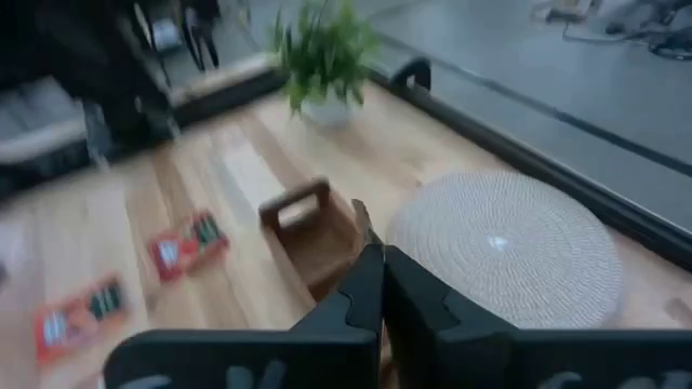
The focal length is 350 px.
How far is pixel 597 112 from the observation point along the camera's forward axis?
182.1 centimetres

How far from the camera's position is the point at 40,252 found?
397 millimetres

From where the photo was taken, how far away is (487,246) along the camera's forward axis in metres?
0.322

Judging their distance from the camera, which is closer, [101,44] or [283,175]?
[101,44]

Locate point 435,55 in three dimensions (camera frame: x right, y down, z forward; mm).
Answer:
(632, -1017, 2522)

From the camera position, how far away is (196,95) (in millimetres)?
594

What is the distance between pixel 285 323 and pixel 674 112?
7.487ft

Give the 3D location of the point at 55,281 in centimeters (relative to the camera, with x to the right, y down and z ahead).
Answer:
(-30.4, 8.8, 36.3)

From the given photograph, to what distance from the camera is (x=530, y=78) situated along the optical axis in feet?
7.040

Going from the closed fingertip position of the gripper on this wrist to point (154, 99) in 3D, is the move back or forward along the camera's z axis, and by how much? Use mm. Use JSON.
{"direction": "forward", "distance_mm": 127}

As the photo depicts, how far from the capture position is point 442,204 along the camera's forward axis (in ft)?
1.195

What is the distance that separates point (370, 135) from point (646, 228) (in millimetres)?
308

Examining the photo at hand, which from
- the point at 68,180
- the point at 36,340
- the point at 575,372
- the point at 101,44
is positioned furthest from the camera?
the point at 68,180

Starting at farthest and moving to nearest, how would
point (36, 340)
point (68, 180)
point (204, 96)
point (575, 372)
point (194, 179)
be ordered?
point (204, 96) → point (68, 180) → point (194, 179) → point (36, 340) → point (575, 372)

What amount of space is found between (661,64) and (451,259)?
263.7 cm

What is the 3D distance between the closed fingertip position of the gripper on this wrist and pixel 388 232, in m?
0.243

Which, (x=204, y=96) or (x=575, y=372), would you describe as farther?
(x=204, y=96)

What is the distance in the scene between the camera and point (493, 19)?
2834 millimetres

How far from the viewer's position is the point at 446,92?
2144 mm

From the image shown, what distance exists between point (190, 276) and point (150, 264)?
5.3cm

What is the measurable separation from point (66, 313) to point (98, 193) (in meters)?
0.186

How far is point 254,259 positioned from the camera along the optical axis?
35.3cm

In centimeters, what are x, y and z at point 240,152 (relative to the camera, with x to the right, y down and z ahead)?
(-14.8, -6.1, 48.8)

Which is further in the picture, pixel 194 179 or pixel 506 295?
pixel 194 179

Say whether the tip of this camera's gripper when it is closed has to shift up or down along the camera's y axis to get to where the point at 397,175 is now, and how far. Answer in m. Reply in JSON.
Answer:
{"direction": "up", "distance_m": 0.044}

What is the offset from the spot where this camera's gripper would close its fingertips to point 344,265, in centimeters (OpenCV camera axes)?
(-1.3, 3.6, 17.2)

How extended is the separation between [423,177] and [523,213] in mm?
113
